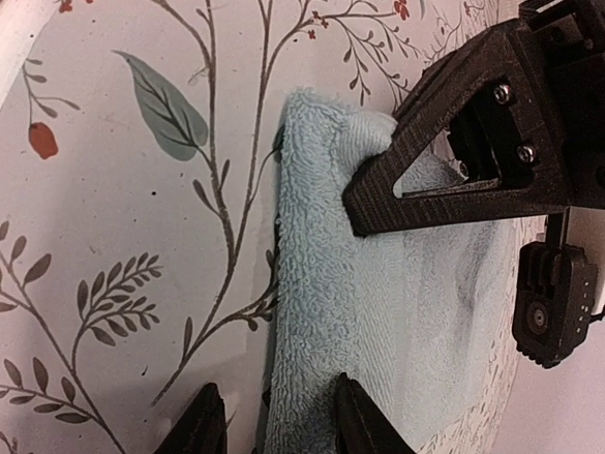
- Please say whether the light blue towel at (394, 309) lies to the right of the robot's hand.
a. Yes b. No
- a
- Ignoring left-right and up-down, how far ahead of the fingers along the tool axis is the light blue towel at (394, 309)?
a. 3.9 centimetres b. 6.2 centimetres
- a
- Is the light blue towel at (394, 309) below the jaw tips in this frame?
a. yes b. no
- b
